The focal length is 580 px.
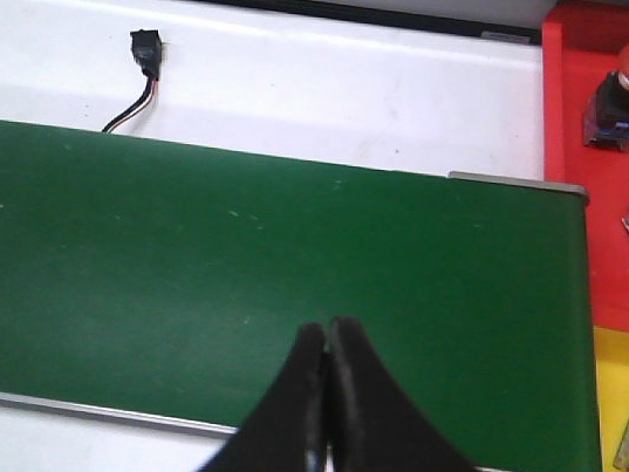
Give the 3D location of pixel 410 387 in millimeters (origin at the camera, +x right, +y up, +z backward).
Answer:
(46, -72, -280)

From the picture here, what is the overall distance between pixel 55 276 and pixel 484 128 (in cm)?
30.1

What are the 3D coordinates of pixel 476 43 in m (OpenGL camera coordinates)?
(0.129, 0.154, -0.455)

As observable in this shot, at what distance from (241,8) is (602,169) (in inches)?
12.01

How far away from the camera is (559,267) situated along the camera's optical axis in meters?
0.30

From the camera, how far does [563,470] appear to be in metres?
0.26

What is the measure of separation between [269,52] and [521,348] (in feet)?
0.96

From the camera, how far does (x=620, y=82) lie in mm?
359

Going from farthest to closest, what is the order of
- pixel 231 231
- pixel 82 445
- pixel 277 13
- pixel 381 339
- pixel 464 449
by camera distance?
pixel 277 13, pixel 82 445, pixel 231 231, pixel 381 339, pixel 464 449

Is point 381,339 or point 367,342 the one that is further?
point 381,339

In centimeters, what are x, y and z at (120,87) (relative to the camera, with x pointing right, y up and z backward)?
(-14.7, 11.3, -43.7)

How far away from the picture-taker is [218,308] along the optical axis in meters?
0.29

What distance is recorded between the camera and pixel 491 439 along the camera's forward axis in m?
0.27

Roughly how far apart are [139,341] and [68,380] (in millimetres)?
36

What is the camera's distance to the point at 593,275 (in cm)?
36.9

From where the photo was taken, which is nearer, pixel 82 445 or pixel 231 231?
pixel 231 231

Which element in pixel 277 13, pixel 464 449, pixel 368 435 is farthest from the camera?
pixel 277 13

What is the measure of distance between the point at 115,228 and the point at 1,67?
0.23 metres

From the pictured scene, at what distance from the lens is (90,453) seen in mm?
333

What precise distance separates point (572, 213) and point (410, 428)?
274 millimetres

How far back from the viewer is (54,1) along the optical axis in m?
0.47

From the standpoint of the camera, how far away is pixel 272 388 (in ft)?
0.29

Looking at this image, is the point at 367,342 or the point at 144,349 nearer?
the point at 367,342
